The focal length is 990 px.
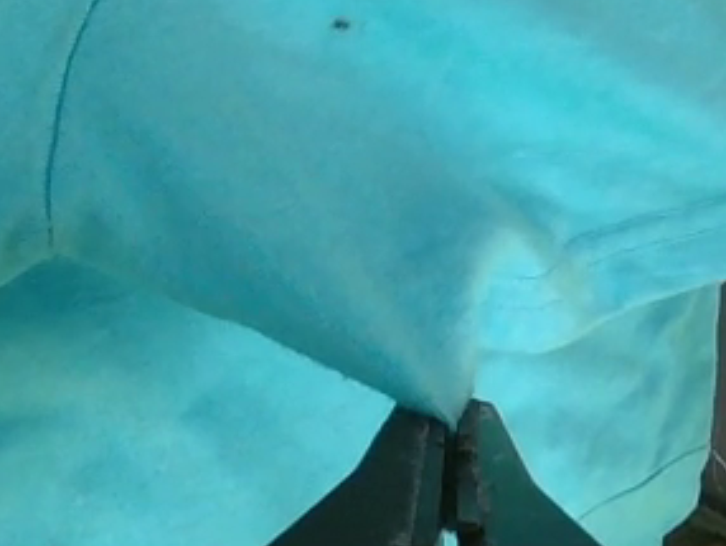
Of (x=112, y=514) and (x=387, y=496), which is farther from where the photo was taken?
(x=112, y=514)

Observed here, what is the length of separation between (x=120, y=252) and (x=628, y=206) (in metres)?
0.105

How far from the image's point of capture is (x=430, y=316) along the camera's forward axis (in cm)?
16.4

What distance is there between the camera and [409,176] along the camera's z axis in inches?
7.06

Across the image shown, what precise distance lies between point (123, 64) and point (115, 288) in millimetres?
38

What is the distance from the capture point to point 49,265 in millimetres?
162

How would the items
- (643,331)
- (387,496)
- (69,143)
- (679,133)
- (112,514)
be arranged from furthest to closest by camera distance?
(643,331) → (679,133) → (112,514) → (69,143) → (387,496)

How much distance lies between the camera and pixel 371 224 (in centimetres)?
17.0

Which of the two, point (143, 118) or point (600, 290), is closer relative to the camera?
point (143, 118)

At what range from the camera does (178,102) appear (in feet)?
0.522

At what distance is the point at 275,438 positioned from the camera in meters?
0.203

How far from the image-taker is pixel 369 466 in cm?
11.0

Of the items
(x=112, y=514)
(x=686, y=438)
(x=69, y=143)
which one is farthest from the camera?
(x=686, y=438)

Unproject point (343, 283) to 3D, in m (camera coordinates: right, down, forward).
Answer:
(-0.003, 0.002, 0.161)

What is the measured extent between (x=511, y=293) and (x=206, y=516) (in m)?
0.073

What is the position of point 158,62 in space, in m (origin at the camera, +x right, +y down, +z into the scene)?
(-0.031, -0.033, 0.158)

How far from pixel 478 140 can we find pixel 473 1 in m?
0.027

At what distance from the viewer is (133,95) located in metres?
0.156

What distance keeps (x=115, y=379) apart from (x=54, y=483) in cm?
2.0

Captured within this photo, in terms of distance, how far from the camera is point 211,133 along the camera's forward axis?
16.1cm

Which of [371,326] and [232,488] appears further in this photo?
[232,488]

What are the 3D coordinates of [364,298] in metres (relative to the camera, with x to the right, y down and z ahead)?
(0.000, 0.004, 0.160)

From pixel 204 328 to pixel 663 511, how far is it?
19.9cm
